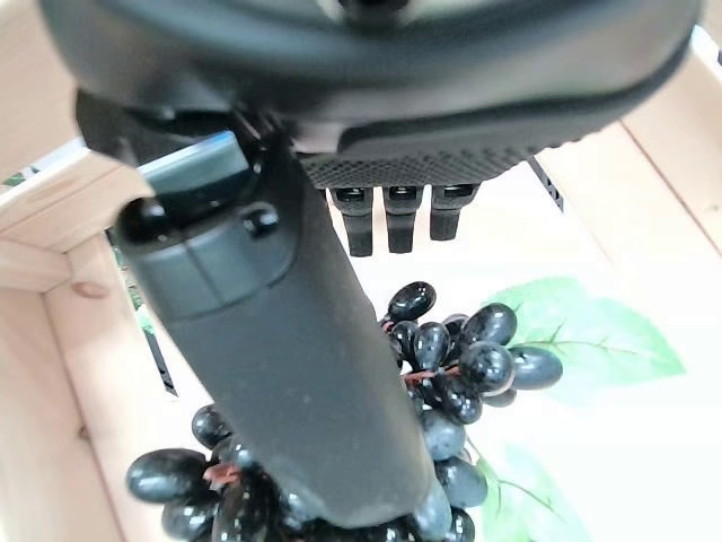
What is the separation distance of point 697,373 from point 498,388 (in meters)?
0.121

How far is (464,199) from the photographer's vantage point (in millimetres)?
122

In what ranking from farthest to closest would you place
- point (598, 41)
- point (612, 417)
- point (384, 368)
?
1. point (612, 417)
2. point (384, 368)
3. point (598, 41)

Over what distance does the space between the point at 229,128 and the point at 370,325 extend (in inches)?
1.71

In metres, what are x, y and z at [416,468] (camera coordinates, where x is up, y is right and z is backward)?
(-0.049, 0.016, -0.089)

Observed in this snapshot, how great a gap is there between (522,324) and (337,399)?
0.114 m

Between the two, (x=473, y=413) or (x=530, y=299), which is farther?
(x=530, y=299)

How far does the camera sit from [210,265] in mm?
49

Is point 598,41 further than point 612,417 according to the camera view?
No

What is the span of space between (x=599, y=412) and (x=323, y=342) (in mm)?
162

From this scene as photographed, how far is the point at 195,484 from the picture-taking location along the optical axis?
96mm

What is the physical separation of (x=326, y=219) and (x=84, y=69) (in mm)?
38

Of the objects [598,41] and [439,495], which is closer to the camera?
[598,41]

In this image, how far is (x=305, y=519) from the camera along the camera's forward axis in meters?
0.094

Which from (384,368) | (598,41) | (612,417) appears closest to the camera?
(598,41)

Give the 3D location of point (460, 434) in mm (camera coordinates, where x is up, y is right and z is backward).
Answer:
(-51, 34, -113)

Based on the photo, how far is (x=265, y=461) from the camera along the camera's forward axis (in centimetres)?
6.7

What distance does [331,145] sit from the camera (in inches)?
2.40

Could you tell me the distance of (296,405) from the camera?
0.205 feet

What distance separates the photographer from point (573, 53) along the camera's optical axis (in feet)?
0.146

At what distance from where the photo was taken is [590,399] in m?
0.156

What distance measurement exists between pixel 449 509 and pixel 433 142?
4.16 inches

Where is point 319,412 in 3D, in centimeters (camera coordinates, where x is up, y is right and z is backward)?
(-2.5, -0.7, -6.5)
